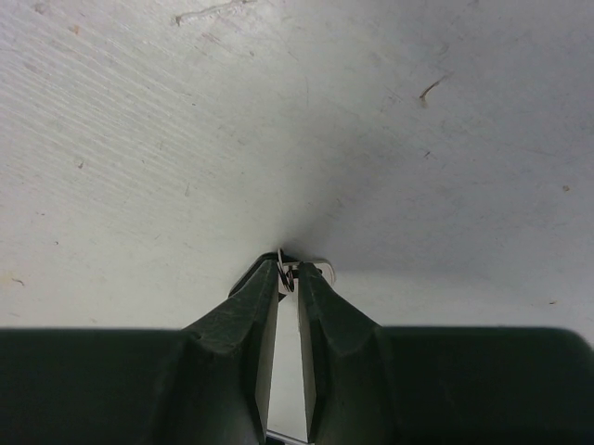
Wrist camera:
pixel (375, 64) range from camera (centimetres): 9
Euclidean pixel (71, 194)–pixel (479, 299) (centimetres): 17
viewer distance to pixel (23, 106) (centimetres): 11
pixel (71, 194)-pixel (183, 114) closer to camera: pixel (183, 114)
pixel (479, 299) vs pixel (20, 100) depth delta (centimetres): 4
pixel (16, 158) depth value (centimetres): 13
